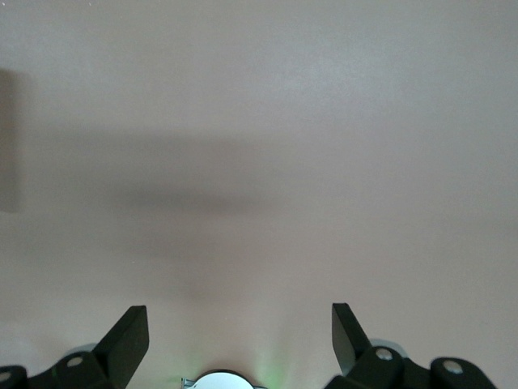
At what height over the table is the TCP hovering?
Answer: I'd estimate 39.4 centimetres.
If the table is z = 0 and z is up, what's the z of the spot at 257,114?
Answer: It's 0.0 centimetres up.
